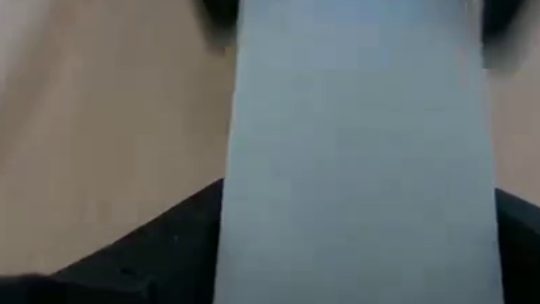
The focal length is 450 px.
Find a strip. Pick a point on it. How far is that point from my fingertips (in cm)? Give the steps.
Where the fingertips would meet: pixel (336, 201), depth ≈ 11.0 cm
Strip: pixel (353, 147), depth ≈ 8.2 cm
Forward = object depth − fingertip depth = 8.2 − 11.0 = -2.8 cm
Right of the fingertips ≈ 0.1 cm
Down from the fingertips ≈ -1.5 cm
Distance = √(forward² + right² + down²) = √((-2.8)² + 0.1² + (-1.5)²) = 3.2 cm
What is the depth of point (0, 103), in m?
0.16
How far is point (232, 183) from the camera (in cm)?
8.0
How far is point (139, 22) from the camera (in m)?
0.18
